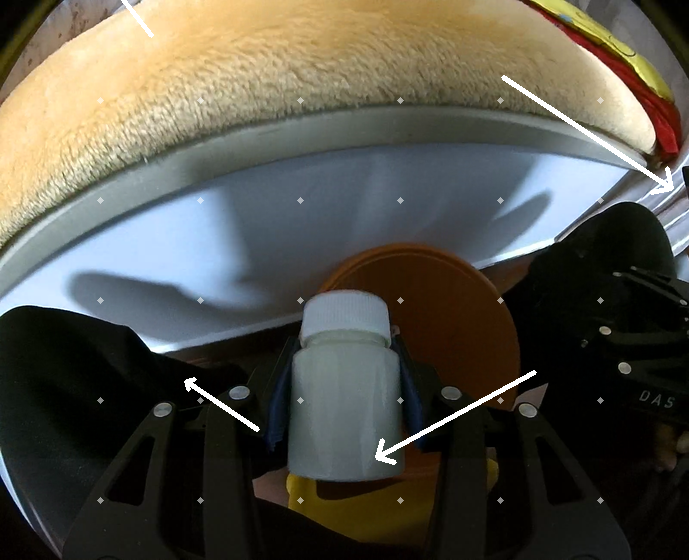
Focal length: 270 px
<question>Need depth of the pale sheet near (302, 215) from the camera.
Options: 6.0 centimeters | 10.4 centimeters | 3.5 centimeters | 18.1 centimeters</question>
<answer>18.1 centimeters</answer>
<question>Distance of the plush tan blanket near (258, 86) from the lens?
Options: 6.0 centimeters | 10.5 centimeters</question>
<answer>6.0 centimeters</answer>
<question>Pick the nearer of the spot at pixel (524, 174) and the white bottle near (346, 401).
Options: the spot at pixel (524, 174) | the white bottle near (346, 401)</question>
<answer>the white bottle near (346, 401)</answer>
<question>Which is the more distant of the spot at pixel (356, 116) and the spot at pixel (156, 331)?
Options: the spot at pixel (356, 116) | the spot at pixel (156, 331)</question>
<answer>the spot at pixel (156, 331)</answer>
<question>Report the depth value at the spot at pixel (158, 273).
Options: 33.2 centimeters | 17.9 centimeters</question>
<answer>17.9 centimeters</answer>
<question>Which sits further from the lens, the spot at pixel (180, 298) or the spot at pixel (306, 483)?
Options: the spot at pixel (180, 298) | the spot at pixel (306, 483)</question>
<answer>the spot at pixel (306, 483)</answer>
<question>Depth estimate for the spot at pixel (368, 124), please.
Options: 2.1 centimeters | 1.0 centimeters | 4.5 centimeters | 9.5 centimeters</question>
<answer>9.5 centimeters</answer>
